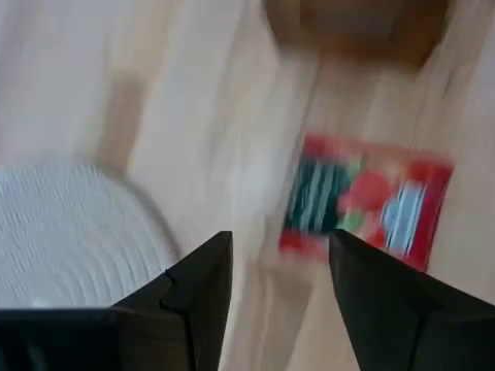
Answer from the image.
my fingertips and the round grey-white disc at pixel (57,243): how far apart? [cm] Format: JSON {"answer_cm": 17.1}
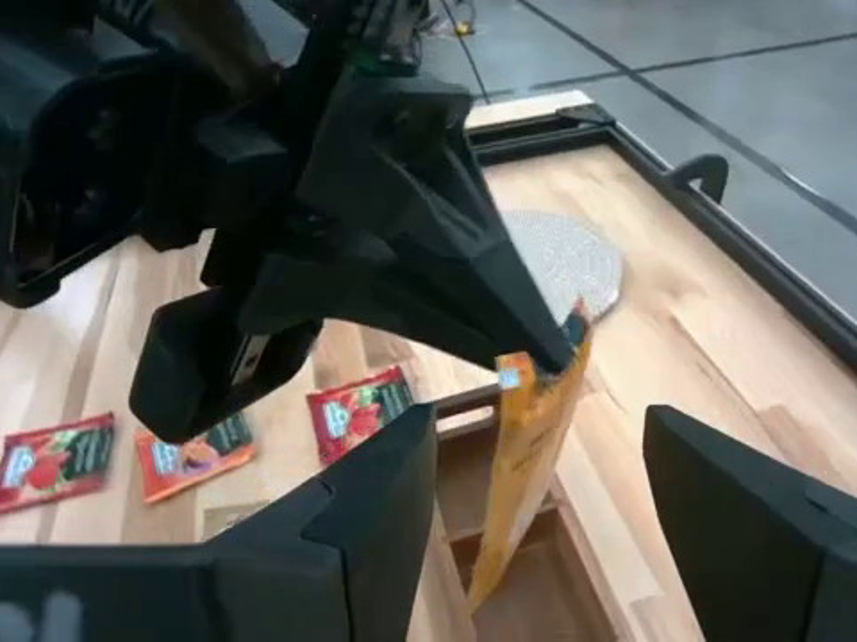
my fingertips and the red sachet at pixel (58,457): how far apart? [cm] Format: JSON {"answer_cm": 44.3}
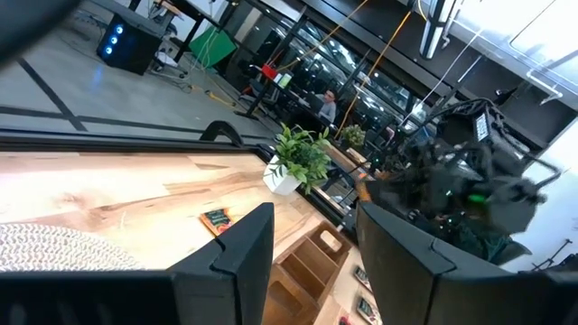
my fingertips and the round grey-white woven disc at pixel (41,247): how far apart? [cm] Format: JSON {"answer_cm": 25.1}
